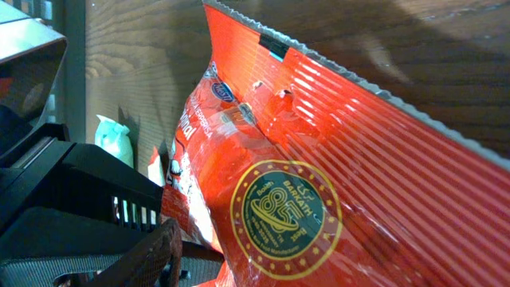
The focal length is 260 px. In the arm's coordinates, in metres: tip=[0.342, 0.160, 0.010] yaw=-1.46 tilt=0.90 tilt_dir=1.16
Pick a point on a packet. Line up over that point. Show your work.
Packet: pixel (335, 176)
Going straight down, the gripper lands at: (296, 222)
Gap right in the picture ≈ 0.028 m
Gap up in the picture ≈ 0.025 m
Picture right, in the arm's axes = (cos(yaw), sin(yaw)) = (cos(-1.46), sin(-1.46)) = (0.111, -0.994)
Picture up, in the arm's axes = (-sin(yaw), cos(yaw)) = (0.994, 0.111)
Move = gap right · picture right + gap up · picture up = 0.028 · (0.111, -0.994) + 0.025 · (0.994, 0.111) = (0.028, -0.025) m
Target = tip + move = (0.342, 0.160) + (0.028, -0.025) = (0.370, 0.135) m
Length of the move = √(0.028² + (-0.025)²) = 0.038 m
Already lined up (within 0.02 m)? 0.038 ≥ 0.02, so no
